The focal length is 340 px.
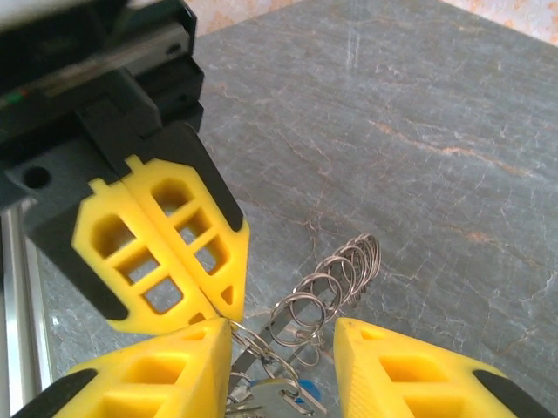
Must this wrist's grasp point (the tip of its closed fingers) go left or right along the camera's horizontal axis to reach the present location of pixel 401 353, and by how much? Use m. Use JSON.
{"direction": "right", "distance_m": 0.025}

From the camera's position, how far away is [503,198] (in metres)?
0.326

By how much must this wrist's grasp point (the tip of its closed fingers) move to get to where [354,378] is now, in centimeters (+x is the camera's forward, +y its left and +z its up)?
(-2.3, -1.5, -0.1)

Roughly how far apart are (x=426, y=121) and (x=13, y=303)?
0.466 m

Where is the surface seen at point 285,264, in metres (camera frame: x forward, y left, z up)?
(0.304, -0.003, -0.052)

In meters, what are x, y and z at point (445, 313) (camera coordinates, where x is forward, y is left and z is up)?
(0.265, -0.128, -0.084)

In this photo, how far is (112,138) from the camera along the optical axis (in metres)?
0.096

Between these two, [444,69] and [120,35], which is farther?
[444,69]

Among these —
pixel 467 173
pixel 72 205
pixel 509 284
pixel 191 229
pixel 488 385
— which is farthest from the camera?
pixel 467 173

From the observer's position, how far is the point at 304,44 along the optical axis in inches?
21.39

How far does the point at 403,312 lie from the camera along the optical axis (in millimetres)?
269

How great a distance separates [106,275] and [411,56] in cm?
52.3

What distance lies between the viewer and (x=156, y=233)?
0.332 feet

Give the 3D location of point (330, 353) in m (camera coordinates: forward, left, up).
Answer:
(0.254, -0.036, -0.110)

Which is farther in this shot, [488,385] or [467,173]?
[467,173]

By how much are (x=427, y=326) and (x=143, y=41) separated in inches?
10.31

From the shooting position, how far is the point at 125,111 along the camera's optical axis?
9.9 cm

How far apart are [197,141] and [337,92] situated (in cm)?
38.4

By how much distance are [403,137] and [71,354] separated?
0.387 m

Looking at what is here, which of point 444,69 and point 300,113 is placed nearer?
point 300,113

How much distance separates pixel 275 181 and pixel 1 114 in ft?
0.945

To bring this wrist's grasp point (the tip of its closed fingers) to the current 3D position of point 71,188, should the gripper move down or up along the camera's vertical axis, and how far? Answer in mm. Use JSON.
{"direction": "up", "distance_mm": 40}

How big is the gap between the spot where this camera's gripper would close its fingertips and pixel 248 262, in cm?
21.8

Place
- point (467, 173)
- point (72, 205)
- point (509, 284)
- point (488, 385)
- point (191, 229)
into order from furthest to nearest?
point (467, 173), point (509, 284), point (191, 229), point (72, 205), point (488, 385)

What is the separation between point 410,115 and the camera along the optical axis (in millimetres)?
413

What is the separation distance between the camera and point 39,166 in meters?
0.091

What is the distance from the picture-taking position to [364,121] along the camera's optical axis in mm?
414
